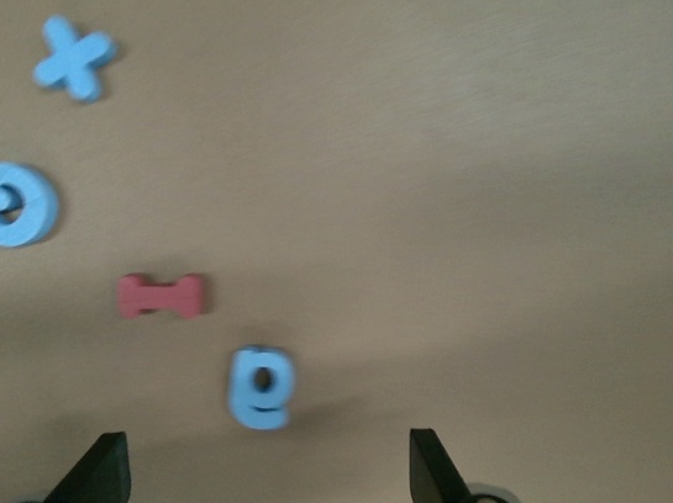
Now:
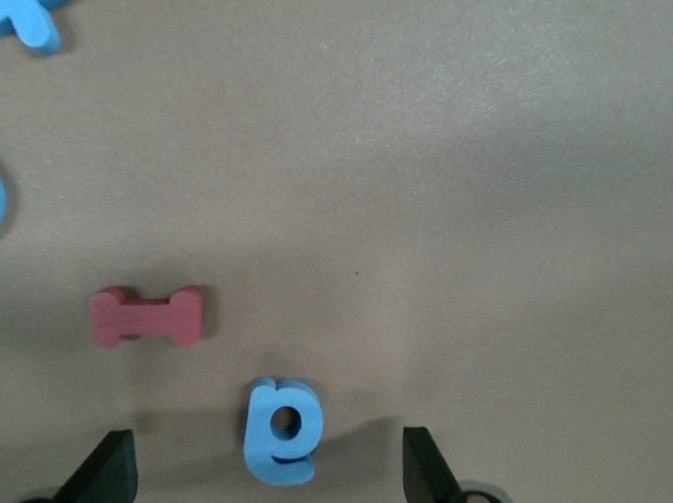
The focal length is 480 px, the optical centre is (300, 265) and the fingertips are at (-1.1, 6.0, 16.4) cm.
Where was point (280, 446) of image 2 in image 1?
[258, 398]
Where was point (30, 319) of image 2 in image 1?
[71, 297]
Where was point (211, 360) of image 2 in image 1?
[208, 330]
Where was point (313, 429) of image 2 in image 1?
[286, 385]
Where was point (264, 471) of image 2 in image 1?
[245, 417]
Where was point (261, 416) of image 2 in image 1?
[243, 374]
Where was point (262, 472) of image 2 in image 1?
[243, 418]
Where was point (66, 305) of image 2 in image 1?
[98, 286]
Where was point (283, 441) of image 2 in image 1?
[261, 394]
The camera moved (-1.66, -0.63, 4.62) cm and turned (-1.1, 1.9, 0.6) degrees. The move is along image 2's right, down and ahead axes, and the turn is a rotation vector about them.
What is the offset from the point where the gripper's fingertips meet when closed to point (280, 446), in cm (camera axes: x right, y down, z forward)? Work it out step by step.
Match in image 1: (258, 398)
Lens distortion: small
With the camera's turn undone = (258, 398) rotated by (1.1, -1.9, -0.6) degrees = (244, 389)
Shift in y = 389 - 446 = -57 px
Pixels from centre = 389 - 265 = 124 px
Depth = (focal length * move down - pixels from centre * move ahead) / shift = (480 * (-0.63) - 124 * 4.62) / (-57) = (-302.4 - 572.88) / (-57) = -875.28 / (-57) = 15.4 cm
Right of the camera = (x - centre x) * depth / focal length = (280 - 300) * 15.4 / 480 = -0.6 cm
Down from the camera = (y - centre y) * depth / focal length = (446 - 265) * 15.4 / 480 = 5.8 cm
Offset = (right, down, depth) - fingertips = (-0.6, 5.8, 15.4) - (-1.1, 6.0, 16.4) = (0.5, -0.2, -1.0) cm
Is that point where the fingertips would close? yes
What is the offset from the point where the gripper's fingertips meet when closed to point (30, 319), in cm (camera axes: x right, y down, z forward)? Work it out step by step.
Match in image 1: (71, 297)
Lens distortion: small
With the camera's turn undone = (71, 297) rotated by (1.1, -1.9, -0.6) degrees = (52, 291)
Shift in y = 291 - 319 = -28 px
Pixels from centre = 291 - 265 = 26 px
Depth = (focal length * move down - pixels from centre * move ahead) / shift = (480 * (-0.63) - 26 * 4.62) / (-28) = (-302.4 - 120.12) / (-28) = -422.52 / (-28) = 15.1 cm
Right of the camera = (x - centre x) * depth / focal length = (30 - 300) * 15.1 / 480 = -8.5 cm
Down from the camera = (y - centre y) * depth / focal length = (319 - 265) * 15.1 / 480 = 1.7 cm
Offset = (right, down, depth) - fingertips = (-8.5, 1.7, 15.1) - (-1.1, 6.0, 16.4) = (-7.4, -4.3, -1.3) cm
Is that point where the fingertips would close? no
